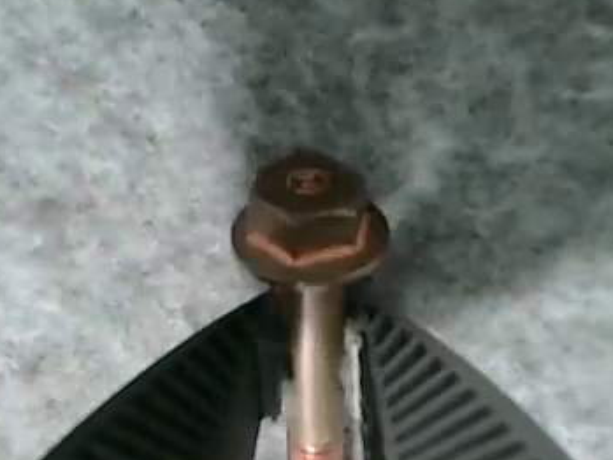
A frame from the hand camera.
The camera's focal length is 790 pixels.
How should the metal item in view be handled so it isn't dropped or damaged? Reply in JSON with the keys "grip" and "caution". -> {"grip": "hold it firmly by the shaft, below the wide rim", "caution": "keep it from twisting or slipping, and avoid scraping any threads"}
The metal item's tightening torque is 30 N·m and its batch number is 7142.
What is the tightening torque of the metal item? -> 30 N·m
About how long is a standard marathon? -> About 42.2 kilometres
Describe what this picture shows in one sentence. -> A copper-coloured bolt with a hexagonal flanged head is held by a dark ribbed gripper in front of a mottled grey and white surface.
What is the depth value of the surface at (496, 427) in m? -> about 0.092 meters
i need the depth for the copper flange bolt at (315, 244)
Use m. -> about 0.098 meters
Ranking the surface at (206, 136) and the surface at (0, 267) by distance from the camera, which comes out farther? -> the surface at (0, 267)
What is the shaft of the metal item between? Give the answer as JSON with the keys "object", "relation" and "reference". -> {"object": "shaft of the metal item", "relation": "between", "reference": "two dark ribbed gripper fingers"}
